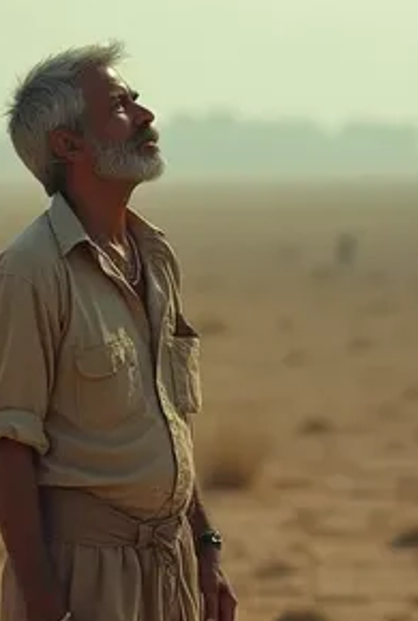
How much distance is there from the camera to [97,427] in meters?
4.06

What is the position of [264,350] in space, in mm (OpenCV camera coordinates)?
(545, 388, 22318)

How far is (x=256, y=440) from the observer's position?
12457 millimetres

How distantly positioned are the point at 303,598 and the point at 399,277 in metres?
28.4

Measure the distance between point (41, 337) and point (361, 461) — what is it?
9.54 meters

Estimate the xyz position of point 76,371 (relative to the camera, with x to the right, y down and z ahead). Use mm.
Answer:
(-234, 107, 4013)

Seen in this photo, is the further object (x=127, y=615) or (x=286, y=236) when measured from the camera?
(x=286, y=236)

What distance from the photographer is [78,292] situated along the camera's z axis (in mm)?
4022

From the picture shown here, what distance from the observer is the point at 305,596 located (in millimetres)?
9134

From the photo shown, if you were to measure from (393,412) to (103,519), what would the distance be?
479 inches

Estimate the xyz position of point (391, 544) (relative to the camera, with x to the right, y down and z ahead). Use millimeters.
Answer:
(830, 1067, 10339)

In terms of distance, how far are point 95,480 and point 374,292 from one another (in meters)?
28.7

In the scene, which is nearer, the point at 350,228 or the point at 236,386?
the point at 236,386

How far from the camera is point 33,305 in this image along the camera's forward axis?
3964mm

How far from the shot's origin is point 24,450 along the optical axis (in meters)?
3.99

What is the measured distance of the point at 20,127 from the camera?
416cm

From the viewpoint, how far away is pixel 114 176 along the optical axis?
13.4 ft

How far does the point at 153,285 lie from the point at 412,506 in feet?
24.4

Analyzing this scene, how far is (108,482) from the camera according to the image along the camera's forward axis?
4.02 meters

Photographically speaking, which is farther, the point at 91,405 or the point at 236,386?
the point at 236,386

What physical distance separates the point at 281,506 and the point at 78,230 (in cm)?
764

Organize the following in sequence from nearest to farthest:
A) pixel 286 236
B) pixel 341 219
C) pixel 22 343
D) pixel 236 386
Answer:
pixel 22 343 → pixel 236 386 → pixel 286 236 → pixel 341 219

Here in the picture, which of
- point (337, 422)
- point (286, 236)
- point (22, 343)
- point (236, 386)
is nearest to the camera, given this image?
point (22, 343)
